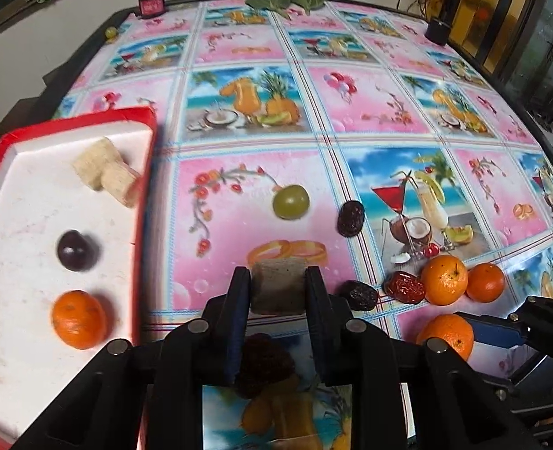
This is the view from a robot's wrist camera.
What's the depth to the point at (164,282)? 16.8 centimetres.
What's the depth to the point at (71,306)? 11.8 centimetres.
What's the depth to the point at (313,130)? 24.9 centimetres.
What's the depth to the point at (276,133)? 24.3 centimetres.
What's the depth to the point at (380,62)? 34.2 centimetres.
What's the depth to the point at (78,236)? 14.9 centimetres.
